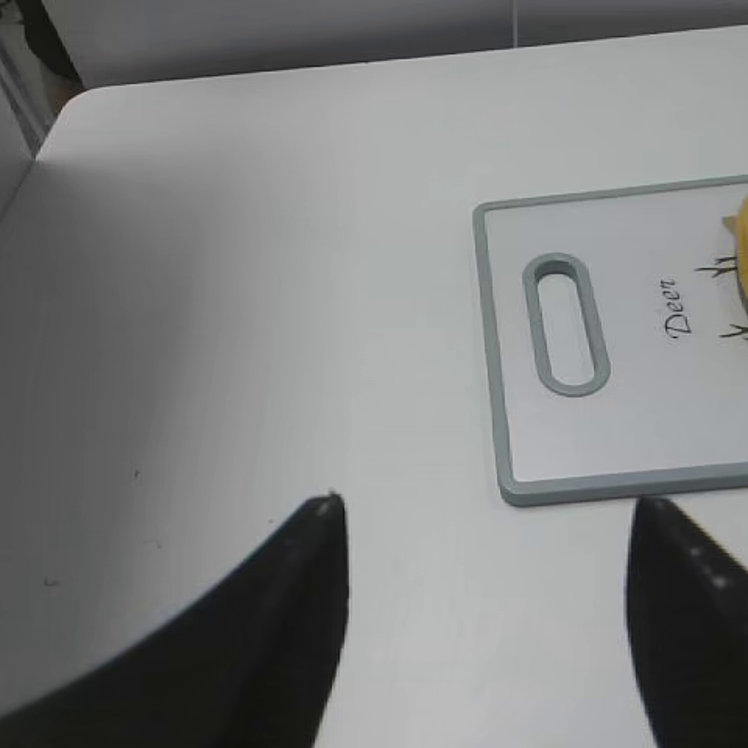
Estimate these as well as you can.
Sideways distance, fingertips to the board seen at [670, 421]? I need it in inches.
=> 4 inches to the right.
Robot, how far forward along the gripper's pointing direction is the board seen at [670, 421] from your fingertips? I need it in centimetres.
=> 26 centimetres.
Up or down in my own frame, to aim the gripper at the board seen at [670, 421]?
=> Down.
